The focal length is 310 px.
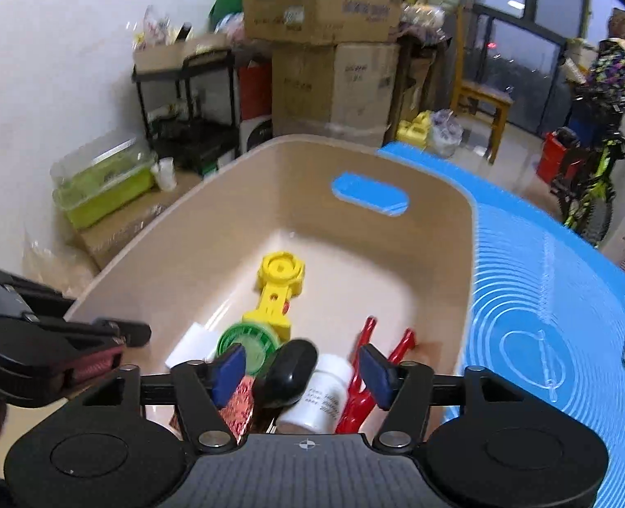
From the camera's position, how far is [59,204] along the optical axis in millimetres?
633

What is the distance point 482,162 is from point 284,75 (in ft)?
4.42

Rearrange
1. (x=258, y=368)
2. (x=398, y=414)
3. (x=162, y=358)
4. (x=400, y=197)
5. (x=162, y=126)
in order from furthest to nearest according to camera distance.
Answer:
(x=162, y=126) > (x=400, y=197) > (x=162, y=358) > (x=258, y=368) > (x=398, y=414)

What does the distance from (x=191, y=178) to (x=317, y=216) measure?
2.168ft

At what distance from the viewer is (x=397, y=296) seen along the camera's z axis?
0.30 m

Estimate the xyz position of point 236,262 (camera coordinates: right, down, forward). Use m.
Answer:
(-0.074, 0.008, 0.292)

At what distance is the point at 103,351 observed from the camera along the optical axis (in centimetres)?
12.5

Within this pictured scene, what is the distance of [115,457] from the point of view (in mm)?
40

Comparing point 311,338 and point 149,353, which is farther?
point 311,338

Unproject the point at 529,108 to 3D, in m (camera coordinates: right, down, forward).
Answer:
(2.000, -1.403, 2.067)

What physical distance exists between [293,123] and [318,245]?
0.69 meters

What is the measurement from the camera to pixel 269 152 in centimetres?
27.8

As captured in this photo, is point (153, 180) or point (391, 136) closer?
point (153, 180)

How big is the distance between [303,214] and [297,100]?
2.151 ft

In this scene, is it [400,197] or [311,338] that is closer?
[311,338]

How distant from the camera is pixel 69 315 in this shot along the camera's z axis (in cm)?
13.0

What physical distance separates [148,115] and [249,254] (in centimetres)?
90.4

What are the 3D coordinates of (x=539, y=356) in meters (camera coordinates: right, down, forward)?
(0.251, 0.106, 0.253)

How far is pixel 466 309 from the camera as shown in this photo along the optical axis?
0.494 ft

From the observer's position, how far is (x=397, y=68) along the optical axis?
3.180 ft

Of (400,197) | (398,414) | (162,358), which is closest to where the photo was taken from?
(398,414)

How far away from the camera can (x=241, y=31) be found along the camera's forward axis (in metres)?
0.75

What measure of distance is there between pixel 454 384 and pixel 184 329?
0.22 m
